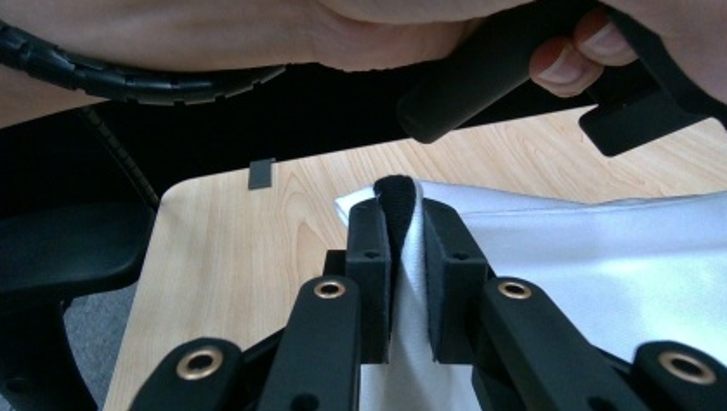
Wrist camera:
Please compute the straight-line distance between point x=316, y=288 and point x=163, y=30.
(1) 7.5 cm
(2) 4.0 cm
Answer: (1) 7.5 cm
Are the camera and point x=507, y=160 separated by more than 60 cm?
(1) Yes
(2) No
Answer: (2) No
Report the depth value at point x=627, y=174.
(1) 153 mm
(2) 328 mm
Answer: (2) 328 mm
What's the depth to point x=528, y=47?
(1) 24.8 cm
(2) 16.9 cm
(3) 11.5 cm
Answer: (3) 11.5 cm
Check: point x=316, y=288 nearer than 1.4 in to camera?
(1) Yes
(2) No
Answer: (2) No
